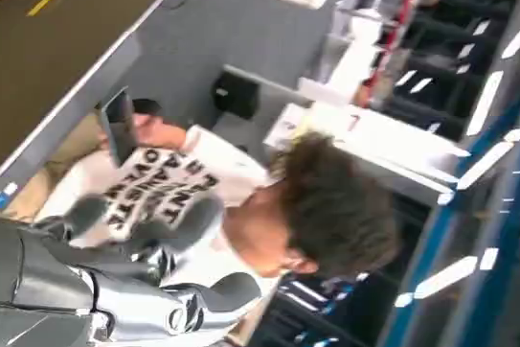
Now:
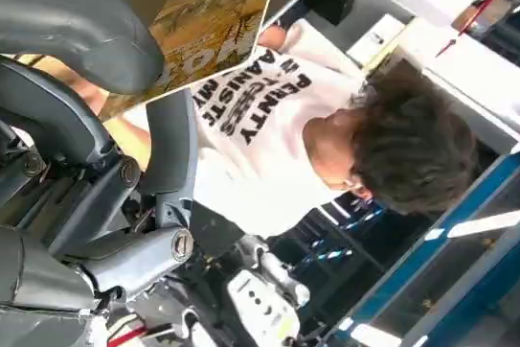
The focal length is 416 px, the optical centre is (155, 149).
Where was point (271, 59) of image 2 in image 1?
[176, 164]
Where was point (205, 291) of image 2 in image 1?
out of view
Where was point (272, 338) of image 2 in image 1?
out of view
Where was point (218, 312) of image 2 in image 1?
out of view
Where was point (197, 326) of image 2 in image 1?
out of view
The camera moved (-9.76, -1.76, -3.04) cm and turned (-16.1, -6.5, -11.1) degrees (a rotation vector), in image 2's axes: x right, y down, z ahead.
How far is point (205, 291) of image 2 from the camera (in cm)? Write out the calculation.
Match in image 1: out of view, so can't triangulate
Depth ~ 199.0 cm
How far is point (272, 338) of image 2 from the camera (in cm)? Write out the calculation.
Match in image 1: out of view, so can't triangulate
Depth ~ 184.4 cm
